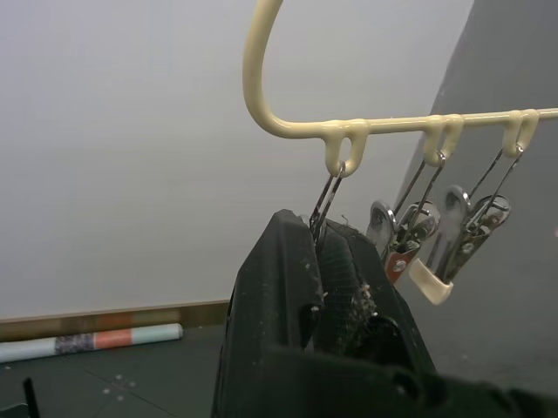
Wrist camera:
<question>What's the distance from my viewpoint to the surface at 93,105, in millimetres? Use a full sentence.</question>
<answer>Measured from the camera, the surface at 93,105 is 552 mm away.</answer>
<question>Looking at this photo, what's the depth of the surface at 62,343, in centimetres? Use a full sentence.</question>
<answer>The distance between the lens and the surface at 62,343 is 69.6 cm.</answer>
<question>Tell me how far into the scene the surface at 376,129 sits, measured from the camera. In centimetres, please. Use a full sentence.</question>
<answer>In camera coordinates, the surface at 376,129 has a depth of 11.1 cm.</answer>
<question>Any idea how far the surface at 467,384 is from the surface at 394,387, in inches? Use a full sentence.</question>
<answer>From the surface at 467,384 to the surface at 394,387 it is 0.5 in.</answer>
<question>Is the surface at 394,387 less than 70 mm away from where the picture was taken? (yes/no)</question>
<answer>Yes.</answer>
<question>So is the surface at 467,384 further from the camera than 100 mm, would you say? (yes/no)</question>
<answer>No.</answer>
